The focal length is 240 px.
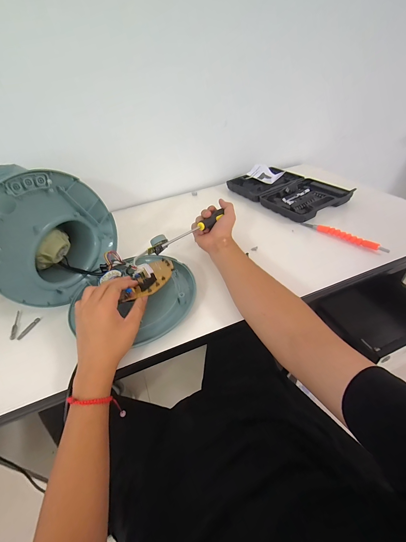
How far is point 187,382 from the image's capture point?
1117 millimetres

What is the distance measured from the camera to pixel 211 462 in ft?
1.121

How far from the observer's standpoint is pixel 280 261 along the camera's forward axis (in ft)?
1.778

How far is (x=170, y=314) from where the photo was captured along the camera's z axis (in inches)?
17.46

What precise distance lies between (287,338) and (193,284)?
21.5 cm

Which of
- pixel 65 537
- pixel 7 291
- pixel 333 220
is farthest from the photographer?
pixel 333 220

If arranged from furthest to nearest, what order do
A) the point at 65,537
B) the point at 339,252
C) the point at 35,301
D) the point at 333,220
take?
1. the point at 333,220
2. the point at 339,252
3. the point at 35,301
4. the point at 65,537

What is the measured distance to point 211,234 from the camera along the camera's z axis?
0.518 m

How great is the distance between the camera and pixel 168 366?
3.773ft

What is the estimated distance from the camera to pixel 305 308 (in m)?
0.363

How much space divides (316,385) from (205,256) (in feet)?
1.146

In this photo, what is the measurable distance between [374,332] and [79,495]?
2.777 feet

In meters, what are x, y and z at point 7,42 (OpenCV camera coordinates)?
(-0.768, -0.896, 0.958)

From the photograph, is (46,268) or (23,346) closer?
(23,346)

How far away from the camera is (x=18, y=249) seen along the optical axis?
1.388ft

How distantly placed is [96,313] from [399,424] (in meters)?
0.374

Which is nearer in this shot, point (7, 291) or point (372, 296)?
point (7, 291)

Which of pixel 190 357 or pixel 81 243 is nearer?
pixel 81 243

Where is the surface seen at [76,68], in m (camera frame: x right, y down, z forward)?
(-0.512, -0.823, 0.989)

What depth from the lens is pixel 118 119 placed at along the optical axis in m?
1.004

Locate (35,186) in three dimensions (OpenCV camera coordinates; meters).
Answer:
(-0.288, -0.145, 0.419)

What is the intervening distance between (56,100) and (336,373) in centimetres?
141.5

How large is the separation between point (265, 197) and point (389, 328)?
54.5 cm
